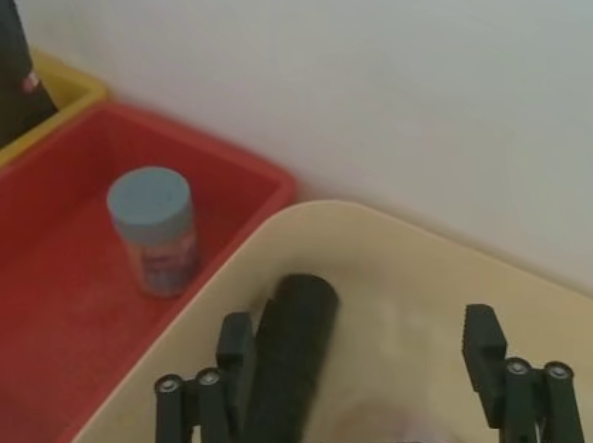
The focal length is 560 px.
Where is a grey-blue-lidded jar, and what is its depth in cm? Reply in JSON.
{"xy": [150, 202], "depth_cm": 33.5}
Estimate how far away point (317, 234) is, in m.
0.366
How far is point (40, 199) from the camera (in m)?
0.396
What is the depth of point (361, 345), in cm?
37.1
